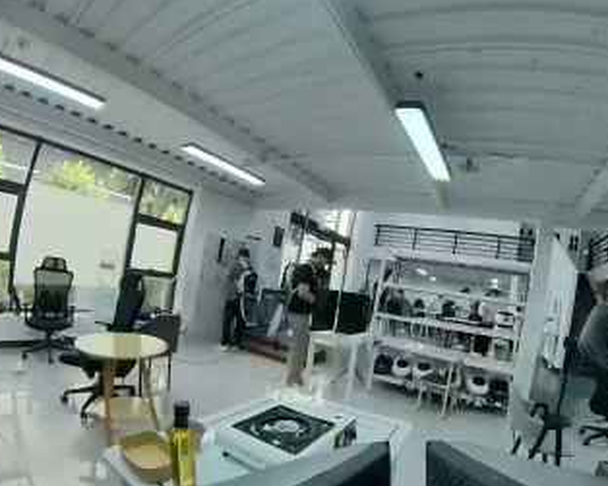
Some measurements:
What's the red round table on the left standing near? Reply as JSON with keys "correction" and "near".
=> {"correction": "the round table is yellowish, not red", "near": "black office chairs"}
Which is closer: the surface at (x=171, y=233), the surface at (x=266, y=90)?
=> the surface at (x=266, y=90)
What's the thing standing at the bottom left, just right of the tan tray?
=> It's a bottle of yellowish liquid with a dark cap.
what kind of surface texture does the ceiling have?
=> The ceiling has a ridged, corrugated look.
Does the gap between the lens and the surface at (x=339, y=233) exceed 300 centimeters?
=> yes
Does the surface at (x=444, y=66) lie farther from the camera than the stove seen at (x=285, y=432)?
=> yes
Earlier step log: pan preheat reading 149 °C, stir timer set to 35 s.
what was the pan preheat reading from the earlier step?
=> The pan preheat reading was 149 °C.
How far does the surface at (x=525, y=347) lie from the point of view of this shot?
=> around 298 centimeters
